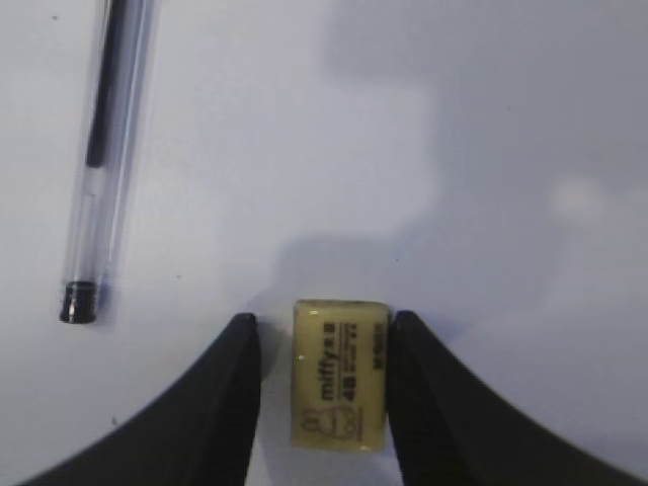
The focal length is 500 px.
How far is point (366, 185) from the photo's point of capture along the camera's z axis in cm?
12.4

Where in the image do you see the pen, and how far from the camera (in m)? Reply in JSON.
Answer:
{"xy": [106, 163], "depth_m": 0.125}

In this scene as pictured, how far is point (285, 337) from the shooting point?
0.126 meters

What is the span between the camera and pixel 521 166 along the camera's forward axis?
123 millimetres

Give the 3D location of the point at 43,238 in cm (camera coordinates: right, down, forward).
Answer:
(-7.1, 0.4, 12.5)

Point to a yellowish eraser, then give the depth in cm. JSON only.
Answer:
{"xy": [339, 376], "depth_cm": 11.3}

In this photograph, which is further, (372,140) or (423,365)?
(372,140)

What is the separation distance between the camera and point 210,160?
0.124 metres

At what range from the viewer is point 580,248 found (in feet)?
0.405

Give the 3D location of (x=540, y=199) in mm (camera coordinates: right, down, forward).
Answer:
(53, -6, 123)

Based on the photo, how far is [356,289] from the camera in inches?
4.92

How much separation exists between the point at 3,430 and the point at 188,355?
0.052 m

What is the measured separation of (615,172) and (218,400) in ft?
0.347

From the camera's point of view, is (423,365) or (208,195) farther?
(208,195)

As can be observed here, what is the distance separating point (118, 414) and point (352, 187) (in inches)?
3.25

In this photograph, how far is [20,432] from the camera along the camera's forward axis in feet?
0.420

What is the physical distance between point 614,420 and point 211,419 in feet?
0.340

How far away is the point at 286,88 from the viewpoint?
12.3 centimetres

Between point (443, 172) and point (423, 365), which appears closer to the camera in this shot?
point (423, 365)
